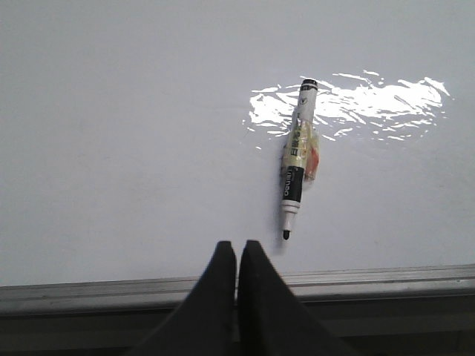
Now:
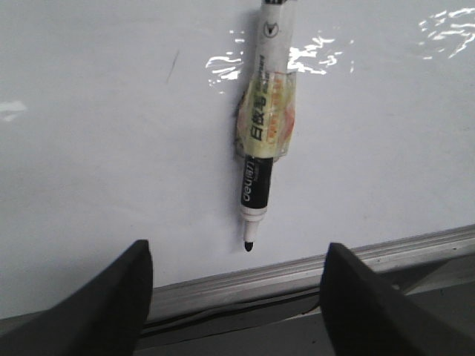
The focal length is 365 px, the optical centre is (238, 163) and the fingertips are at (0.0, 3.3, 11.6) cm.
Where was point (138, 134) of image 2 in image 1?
[222, 162]
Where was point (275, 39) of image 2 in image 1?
[305, 105]
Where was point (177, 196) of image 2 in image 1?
[239, 203]
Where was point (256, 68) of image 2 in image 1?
[295, 121]
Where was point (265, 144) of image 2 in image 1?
[299, 158]
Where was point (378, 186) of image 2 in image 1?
[383, 218]
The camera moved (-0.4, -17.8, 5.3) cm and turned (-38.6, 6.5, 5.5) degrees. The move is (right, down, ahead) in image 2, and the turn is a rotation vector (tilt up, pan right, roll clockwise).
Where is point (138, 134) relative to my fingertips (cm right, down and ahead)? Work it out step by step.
Same point in image 1: (222, 162)
Lens distortion: small
With the camera's turn undone = (222, 162) rotated by (38.6, -6.5, -5.5) degrees = (153, -127)
Parallax in y = -127 - 134 = -261 px
Pixels from centre = -127 - 163 = -290 px
Depth = (focal length * move down - pixels from centre * move ahead) / parallax = (365 * (-17.8) - (-290) * 5.3) / (-261) = (-6497 - (-1537)) / (-261) = -4960 / (-261) = 19.0 cm
Right of the camera = (x - centre x) * depth / focal length = (138 - 238) * 19.0 / 365 = -5.2 cm
Down from the camera = (y - centre y) * depth / focal length = (134 - 163) * 19.0 / 365 = -1.5 cm
From the fingertips = (right, down, depth) - fingertips = (-5.2, -1.5, 19.0) - (0.0, 3.3, 11.6) = (-5.2, -4.8, 7.4) cm
Would closing now pinch that exact spot? no
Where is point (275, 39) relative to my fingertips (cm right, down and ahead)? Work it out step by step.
Same point in image 1: (305, 105)
Lens distortion: small
With the camera's turn undone = (305, 105) rotated by (38.6, -6.5, -5.5) degrees = (258, -241)
Parallax in y = -241 - 39 = -280 px
Pixels from centre = -241 - 163 = -404 px
Depth = (focal length * move down - pixels from centre * move ahead) / parallax = (365 * (-17.8) - (-404) * 5.3) / (-280) = (-6497 - (-2141.2)) / (-280) = -4355.8 / (-280) = 15.6 cm
Right of the camera = (x - centre x) * depth / focal length = (275 - 238) * 15.6 / 365 = 1.6 cm
Down from the camera = (y - centre y) * depth / focal length = (39 - 163) * 15.6 / 365 = -5.3 cm
From the fingertips = (right, down, depth) - fingertips = (1.6, -5.3, 15.6) - (0.0, 3.3, 11.6) = (1.6, -8.6, 4.0) cm
Would closing now pinch that exact spot? no
